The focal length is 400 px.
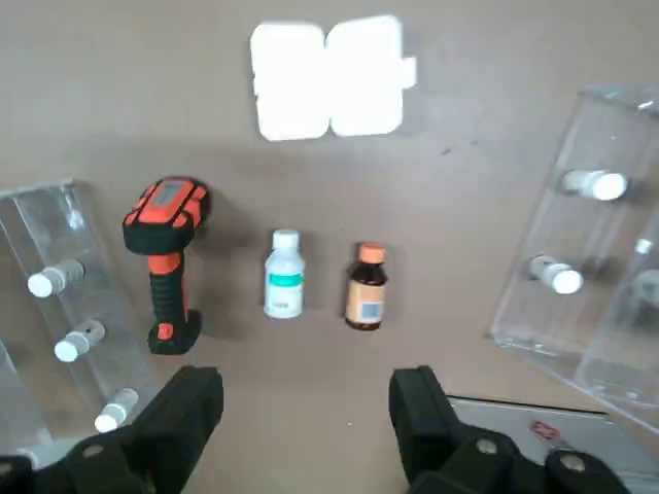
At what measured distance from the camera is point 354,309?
0.463 meters

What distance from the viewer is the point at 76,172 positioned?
0.461m

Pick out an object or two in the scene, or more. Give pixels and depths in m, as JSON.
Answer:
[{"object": "white pill case", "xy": [326, 78], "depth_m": 0.413}, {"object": "white bottle", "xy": [283, 287], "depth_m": 0.452}, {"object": "amber brown bottle", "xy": [363, 287], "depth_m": 0.454}, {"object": "black-and-orange barcode scanner", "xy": [165, 257], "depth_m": 0.392}]

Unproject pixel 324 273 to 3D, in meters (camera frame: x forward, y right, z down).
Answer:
(0.490, -0.010, 0.027)

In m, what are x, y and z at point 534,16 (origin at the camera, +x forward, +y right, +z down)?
(0.408, 0.209, -0.242)

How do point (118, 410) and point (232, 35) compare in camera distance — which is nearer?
point (232, 35)

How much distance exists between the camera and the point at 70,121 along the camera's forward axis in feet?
1.460

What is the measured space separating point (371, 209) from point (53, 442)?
0.554 meters

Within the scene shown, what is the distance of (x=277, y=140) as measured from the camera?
44.6cm

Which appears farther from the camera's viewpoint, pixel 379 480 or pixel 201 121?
pixel 379 480

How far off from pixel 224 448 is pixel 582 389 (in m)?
0.491

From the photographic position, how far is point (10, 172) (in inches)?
18.17

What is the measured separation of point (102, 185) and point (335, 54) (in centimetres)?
30.6

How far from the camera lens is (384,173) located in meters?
0.455

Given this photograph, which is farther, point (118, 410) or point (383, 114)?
point (118, 410)

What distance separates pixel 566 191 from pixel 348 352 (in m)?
0.327

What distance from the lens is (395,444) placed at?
0.559 metres

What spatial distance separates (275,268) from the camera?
450 mm
